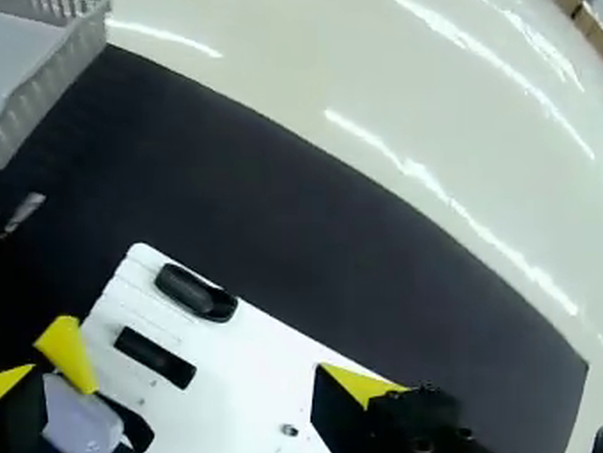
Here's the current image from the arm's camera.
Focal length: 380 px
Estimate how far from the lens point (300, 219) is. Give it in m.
The camera is 0.360 m from point (300, 219).

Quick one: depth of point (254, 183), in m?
Maybe 0.359 m.

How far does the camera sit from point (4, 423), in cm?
The depth is 5.9 cm.

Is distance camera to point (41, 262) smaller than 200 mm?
nope

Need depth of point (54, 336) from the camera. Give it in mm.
Around 137 mm.

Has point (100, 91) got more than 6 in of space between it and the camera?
yep

